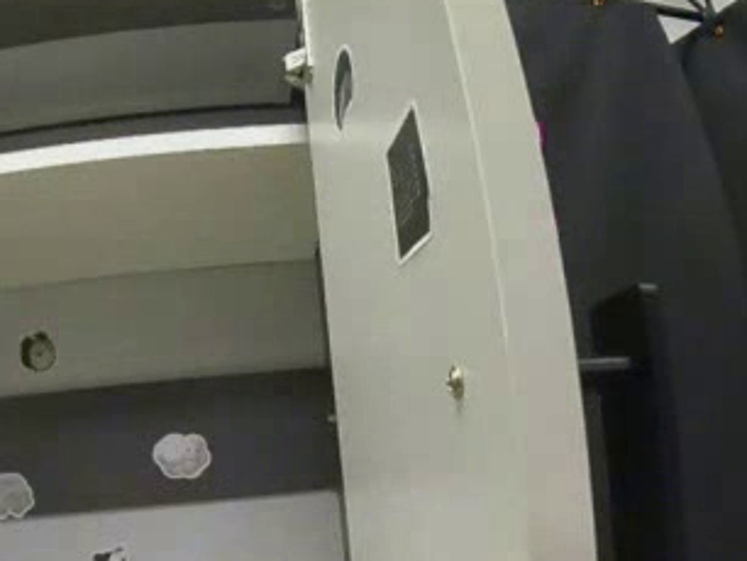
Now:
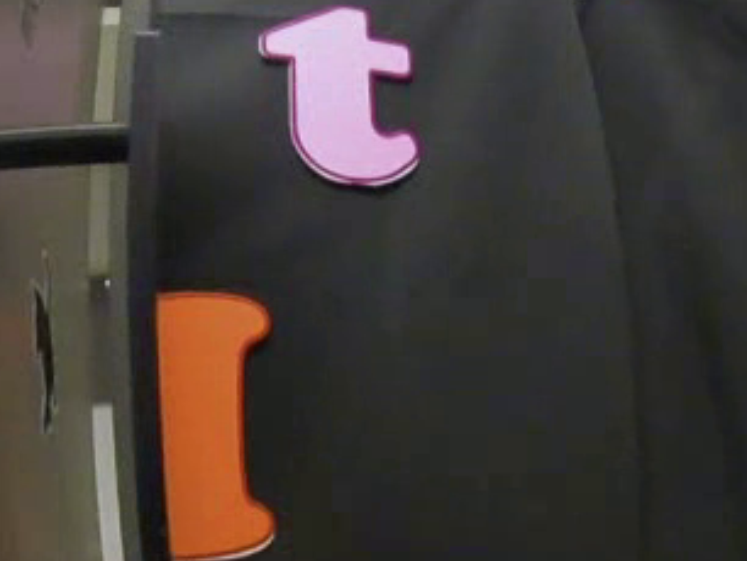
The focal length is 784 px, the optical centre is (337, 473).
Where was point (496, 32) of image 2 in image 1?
[611, 97]
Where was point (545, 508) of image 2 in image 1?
[698, 559]
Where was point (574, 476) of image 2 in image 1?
[723, 528]
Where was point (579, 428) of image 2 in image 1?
[725, 481]
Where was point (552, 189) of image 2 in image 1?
[682, 251]
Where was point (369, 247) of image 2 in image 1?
hidden
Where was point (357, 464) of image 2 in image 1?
hidden
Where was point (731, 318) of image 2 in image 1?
out of view
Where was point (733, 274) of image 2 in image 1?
out of view
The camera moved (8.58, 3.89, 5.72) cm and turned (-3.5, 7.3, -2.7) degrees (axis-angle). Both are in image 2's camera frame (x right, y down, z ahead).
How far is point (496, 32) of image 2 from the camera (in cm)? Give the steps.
Same point in image 1: (611, 97)
Lens distortion: too large to triangulate
Depth by eye ≈ 97.3 cm
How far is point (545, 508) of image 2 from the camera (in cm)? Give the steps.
Same point in image 1: (698, 559)
Lens distortion: too large to triangulate
Depth by eye ≈ 96.8 cm
